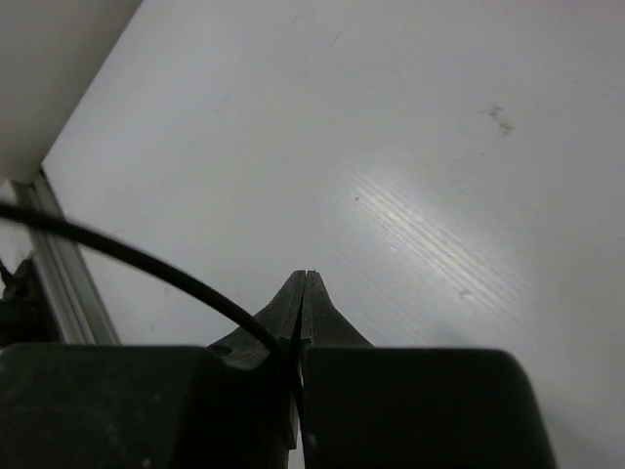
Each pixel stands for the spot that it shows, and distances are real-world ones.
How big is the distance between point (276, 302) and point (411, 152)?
0.697 ft

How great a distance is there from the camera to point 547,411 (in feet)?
0.692

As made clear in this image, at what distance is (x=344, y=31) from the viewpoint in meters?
0.350

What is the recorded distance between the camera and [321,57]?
0.357 meters

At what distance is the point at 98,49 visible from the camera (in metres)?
0.605

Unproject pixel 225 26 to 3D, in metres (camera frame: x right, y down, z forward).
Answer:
(-0.112, -0.239, 0.444)

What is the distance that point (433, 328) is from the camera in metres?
0.252

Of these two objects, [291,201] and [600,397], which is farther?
[291,201]

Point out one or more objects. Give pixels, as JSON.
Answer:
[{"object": "cable", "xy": [117, 252]}]

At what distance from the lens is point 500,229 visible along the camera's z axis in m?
0.245

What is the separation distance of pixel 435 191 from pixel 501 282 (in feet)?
0.250

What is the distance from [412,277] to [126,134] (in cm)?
42.5

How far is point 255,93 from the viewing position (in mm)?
391

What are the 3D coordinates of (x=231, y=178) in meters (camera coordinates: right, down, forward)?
(-0.088, -0.053, 0.379)

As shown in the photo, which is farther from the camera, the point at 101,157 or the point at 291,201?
the point at 101,157

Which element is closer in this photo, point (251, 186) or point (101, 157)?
point (251, 186)

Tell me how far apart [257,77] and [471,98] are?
0.725ft

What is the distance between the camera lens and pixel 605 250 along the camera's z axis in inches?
8.44
